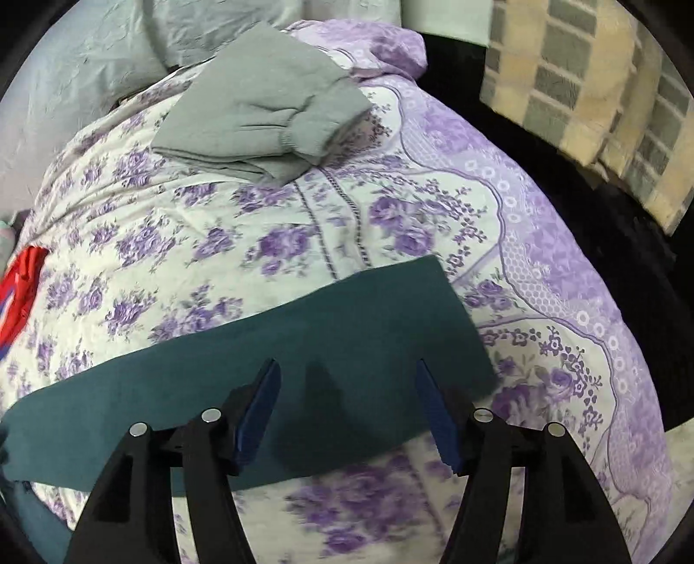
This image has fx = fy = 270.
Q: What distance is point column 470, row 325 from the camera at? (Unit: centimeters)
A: 16.1 cm
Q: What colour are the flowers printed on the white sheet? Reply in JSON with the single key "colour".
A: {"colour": "purple"}
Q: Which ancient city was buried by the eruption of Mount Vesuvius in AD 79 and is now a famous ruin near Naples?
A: The city was Pompeii.
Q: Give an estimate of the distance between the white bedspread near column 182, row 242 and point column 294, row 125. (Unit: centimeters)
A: 15.3 cm
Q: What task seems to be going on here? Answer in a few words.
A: Folding clothes
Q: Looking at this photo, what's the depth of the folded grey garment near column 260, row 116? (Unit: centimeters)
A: 22.0 cm
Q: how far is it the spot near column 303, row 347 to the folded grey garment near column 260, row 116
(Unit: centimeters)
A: 23.3 cm
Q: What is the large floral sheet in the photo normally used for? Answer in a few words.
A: Covering a bed
